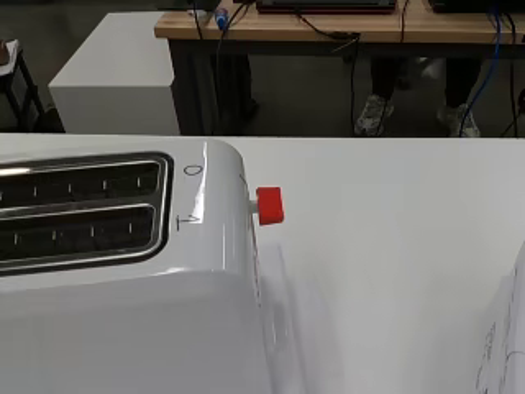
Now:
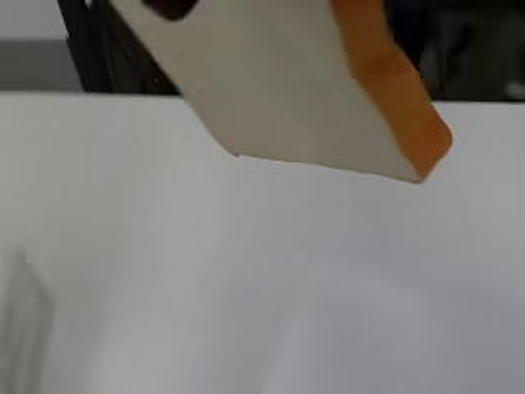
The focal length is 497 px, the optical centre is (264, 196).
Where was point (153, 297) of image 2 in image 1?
[370, 285]
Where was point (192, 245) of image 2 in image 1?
[387, 247]
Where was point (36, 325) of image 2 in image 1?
[293, 304]
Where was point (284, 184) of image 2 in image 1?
[445, 201]
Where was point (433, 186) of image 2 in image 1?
out of view
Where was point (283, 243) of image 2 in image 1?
[458, 246]
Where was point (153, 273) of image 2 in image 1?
[364, 267]
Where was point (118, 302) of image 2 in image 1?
[345, 288]
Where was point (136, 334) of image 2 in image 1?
[368, 310]
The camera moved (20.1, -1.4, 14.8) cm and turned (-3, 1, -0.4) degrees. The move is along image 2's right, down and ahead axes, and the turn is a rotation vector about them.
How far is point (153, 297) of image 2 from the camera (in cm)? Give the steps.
In image 1: (370, 285)
Lens distortion: small
With the camera's turn undone = (370, 285) rotated by (3, -1, 0.4) degrees = (360, 259)
Parallax in x = 360 − 153 = 207 px
Pixels from centre = 360 − 264 = 96 px
Depth = (focal length × move right − pixels from centre × move ahead) / parallax = (497 × 20.1 − 96 × 14.8) / 207 = (9989.7 − 1420.8) / 207 = 8568.9 / 207 = 41.4 cm
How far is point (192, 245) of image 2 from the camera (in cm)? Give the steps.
In image 1: (387, 247)
Lens distortion: small
With the camera's turn undone = (387, 247) rotated by (3, -1, 0.4) degrees = (377, 221)
Parallax in x = 377 − 192 = 185 px
Pixels from centre = 377 − 264 = 113 px
Depth = (focal length × move right − pixels from centre × move ahead) / parallax = (497 × 20.1 − 113 × 14.8) / 185 = (9989.7 − 1672.4) / 185 = 8317.3 / 185 = 45.0 cm
